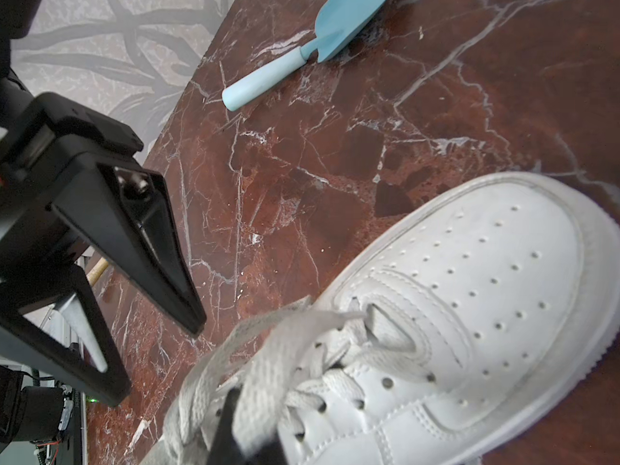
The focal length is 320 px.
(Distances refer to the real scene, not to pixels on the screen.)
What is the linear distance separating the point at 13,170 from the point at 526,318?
191mm

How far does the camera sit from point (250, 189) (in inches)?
13.00

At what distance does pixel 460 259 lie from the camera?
144 millimetres

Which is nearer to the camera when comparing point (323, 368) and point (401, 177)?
point (323, 368)

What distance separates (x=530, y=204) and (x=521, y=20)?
0.14 metres

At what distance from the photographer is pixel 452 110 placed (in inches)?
9.01

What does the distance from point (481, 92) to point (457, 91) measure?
1.5 centimetres

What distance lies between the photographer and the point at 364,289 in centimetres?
15.6

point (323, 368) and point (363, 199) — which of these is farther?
point (363, 199)

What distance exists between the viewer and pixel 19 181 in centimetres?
9.9

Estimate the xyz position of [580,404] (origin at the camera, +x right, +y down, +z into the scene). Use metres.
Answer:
(0.105, 0.064, 0.160)

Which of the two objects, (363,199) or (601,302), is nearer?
(601,302)

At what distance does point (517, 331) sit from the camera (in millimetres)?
130

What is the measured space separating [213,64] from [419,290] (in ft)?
1.61

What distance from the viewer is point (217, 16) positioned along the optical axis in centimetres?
56.7

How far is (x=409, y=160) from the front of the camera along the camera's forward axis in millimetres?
236

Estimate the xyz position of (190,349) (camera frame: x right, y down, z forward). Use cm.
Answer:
(-12.1, 10.9, 31.0)

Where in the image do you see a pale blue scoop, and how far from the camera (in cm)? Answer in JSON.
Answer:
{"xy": [341, 23], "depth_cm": 30.6}
